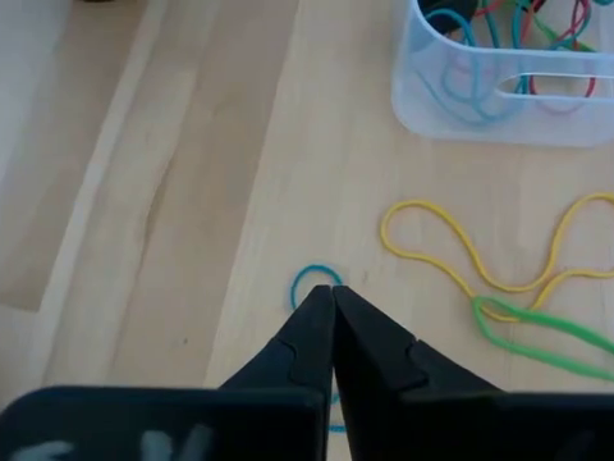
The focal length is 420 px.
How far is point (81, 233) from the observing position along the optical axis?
22.1 centimetres

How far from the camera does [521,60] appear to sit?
15.7 cm

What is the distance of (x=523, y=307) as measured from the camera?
207 millimetres

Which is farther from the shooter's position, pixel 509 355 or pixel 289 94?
pixel 289 94

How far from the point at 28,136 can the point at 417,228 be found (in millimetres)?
229

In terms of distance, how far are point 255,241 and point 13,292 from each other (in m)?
0.13

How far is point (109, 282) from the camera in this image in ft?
0.70

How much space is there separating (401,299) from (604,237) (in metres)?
0.11

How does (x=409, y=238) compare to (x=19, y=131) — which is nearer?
(x=409, y=238)

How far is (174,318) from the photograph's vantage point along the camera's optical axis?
0.21 m

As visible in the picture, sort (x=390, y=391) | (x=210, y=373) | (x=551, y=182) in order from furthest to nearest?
(x=551, y=182) → (x=210, y=373) → (x=390, y=391)

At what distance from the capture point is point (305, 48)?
0.25 meters

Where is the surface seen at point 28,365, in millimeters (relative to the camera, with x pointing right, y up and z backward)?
(-142, -69, -203)

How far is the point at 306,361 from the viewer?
0.07 meters

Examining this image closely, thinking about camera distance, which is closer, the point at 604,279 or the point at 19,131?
the point at 604,279

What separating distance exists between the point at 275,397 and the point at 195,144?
0.22 metres

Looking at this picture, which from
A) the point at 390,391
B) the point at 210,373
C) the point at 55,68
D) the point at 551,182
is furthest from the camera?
the point at 55,68

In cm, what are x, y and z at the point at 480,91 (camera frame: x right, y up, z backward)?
(7.6, 6.1, -18.4)

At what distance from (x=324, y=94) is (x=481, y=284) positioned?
0.14 m

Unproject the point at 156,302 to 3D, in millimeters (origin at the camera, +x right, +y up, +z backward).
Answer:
(-78, -37, -210)

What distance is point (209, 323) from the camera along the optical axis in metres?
0.21

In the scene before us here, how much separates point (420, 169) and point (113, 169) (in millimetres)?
171

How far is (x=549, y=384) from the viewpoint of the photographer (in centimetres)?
19.7
